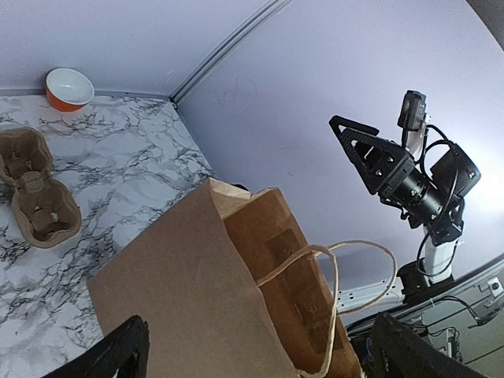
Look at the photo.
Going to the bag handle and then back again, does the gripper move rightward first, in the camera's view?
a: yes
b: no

a: yes

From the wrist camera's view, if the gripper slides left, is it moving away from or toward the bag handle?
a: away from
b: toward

a: away from

